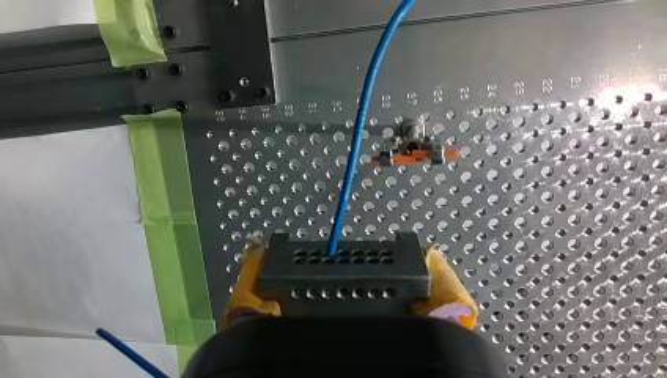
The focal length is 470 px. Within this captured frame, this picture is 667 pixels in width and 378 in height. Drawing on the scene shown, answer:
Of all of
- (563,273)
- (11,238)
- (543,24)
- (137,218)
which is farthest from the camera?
(11,238)

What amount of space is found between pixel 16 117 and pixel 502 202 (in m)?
0.433

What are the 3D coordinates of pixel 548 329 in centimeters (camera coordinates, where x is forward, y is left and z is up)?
(39.8, -17.8, -10.7)

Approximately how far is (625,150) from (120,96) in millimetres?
412

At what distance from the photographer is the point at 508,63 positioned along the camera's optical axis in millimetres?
357

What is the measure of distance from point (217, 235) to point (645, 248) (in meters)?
0.351

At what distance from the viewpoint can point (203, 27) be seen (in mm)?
383

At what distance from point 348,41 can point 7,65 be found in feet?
1.011

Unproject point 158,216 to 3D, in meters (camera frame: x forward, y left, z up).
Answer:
(0.426, 0.159, -0.013)

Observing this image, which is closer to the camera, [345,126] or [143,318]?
[345,126]

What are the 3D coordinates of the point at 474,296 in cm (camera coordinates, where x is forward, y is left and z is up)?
(40.2, -11.8, -8.0)

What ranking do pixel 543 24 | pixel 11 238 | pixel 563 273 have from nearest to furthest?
pixel 543 24 → pixel 563 273 → pixel 11 238

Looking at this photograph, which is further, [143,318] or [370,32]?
[143,318]

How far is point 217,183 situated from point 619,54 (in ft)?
1.078

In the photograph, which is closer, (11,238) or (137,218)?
(137,218)

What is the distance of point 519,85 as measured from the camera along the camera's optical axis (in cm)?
35.9

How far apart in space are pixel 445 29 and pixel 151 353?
39.4cm

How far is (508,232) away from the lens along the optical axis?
0.388 m

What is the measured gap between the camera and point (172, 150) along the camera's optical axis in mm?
411

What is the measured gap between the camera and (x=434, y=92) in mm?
369

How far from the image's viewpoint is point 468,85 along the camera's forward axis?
14.35 inches

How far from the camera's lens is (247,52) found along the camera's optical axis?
379 mm

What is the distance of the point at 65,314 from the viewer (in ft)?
1.536
